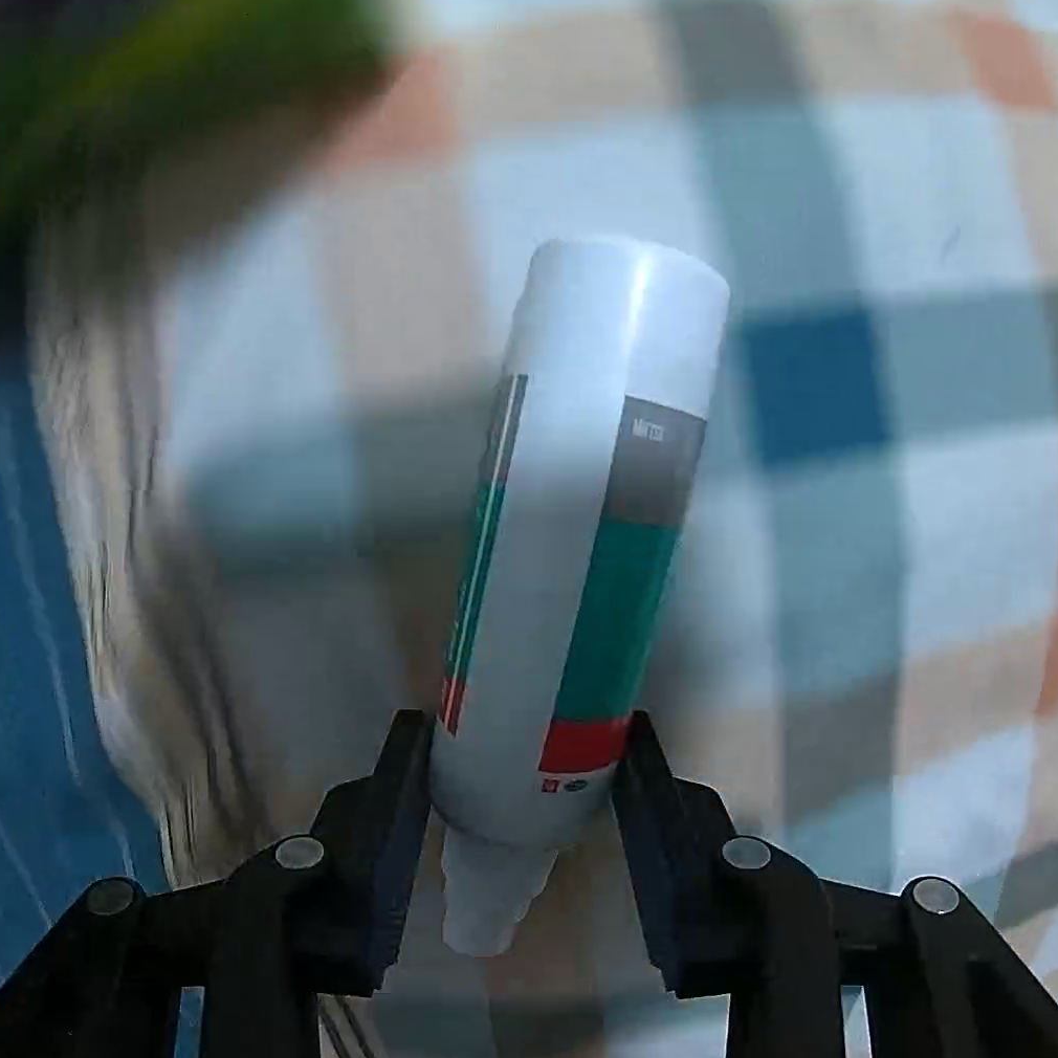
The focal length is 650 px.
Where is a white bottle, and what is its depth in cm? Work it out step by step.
Location: (589, 523)
Opposite edges: (461, 578), (656, 619)
Apparent size = √((656 − 461)² + (619 − 578)²) = 199 px
Actual size ≈ 2.9 cm
Depth = focal length × actual size / apparent size = 650 × 2.9 / 199 = 9.5 cm
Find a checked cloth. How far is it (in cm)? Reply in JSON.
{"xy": [945, 376], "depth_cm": 12.5}
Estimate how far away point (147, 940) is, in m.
0.059
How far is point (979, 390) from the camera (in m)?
0.124
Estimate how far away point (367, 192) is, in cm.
12.1
